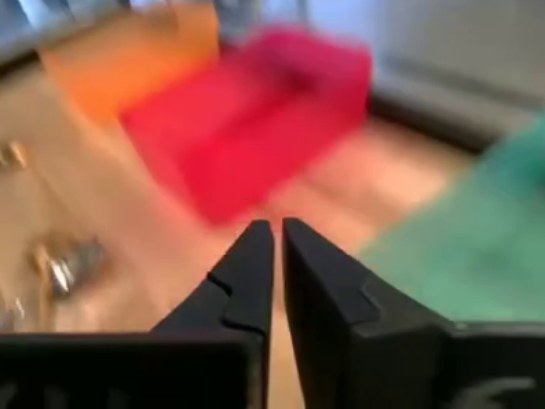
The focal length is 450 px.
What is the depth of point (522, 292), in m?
0.244
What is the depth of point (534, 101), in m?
1.657
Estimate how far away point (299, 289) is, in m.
0.082
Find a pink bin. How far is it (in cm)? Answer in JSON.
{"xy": [230, 128], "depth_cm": 42.1}
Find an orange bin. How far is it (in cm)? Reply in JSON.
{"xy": [147, 44], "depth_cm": 46.9}
